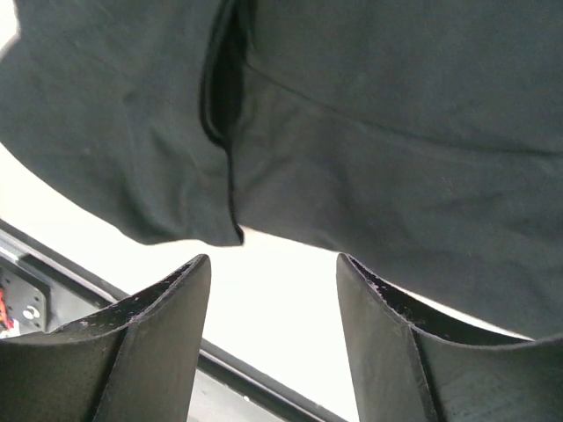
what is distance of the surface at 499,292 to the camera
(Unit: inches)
7.7 in
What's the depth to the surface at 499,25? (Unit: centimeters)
15.1 cm
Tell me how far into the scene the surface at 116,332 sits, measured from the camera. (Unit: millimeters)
68 mm
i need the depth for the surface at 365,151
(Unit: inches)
7.2 in
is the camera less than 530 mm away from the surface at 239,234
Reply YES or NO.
YES
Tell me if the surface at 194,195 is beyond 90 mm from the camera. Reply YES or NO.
YES
